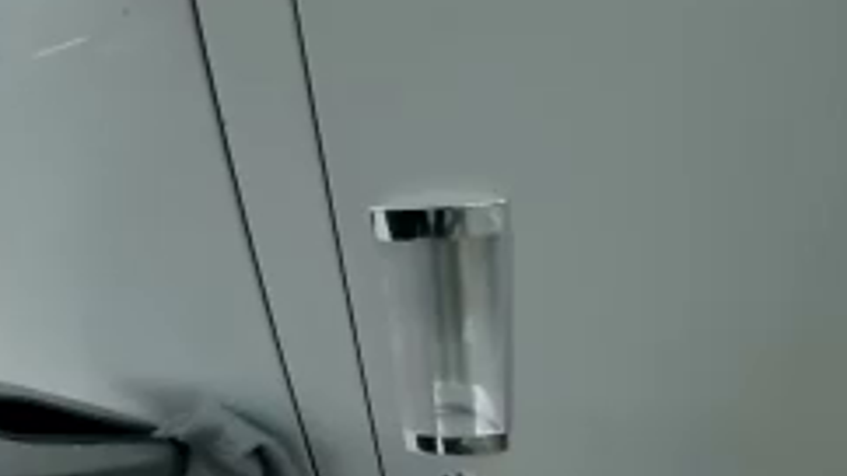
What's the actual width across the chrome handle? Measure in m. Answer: 0.042
